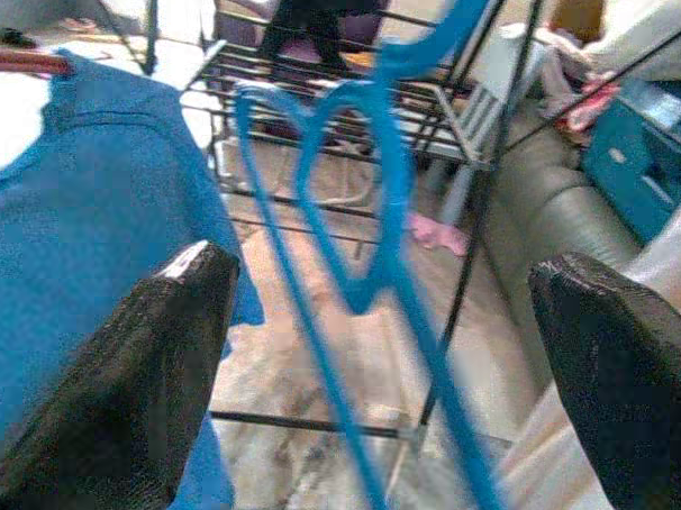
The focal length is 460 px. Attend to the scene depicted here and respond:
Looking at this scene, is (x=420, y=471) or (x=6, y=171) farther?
(x=420, y=471)

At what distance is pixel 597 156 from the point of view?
0.94 m

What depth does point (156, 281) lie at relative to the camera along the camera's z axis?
0.252ft

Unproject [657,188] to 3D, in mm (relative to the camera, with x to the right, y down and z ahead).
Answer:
(553, -117, 784)

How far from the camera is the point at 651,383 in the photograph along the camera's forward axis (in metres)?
0.06

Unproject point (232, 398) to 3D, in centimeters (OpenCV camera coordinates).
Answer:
(-20.6, 27.2, 86.5)

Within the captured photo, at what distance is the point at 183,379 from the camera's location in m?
0.07

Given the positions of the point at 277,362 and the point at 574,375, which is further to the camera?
the point at 277,362

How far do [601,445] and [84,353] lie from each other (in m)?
0.08

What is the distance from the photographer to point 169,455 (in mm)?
72

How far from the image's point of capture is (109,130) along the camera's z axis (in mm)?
273

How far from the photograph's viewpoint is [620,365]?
0.07 meters

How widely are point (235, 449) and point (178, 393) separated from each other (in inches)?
31.59

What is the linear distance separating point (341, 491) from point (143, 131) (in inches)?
27.34

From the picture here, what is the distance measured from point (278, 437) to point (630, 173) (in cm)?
81.7

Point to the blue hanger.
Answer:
(381, 273)

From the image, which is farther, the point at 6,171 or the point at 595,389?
the point at 6,171

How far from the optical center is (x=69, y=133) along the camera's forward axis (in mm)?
263
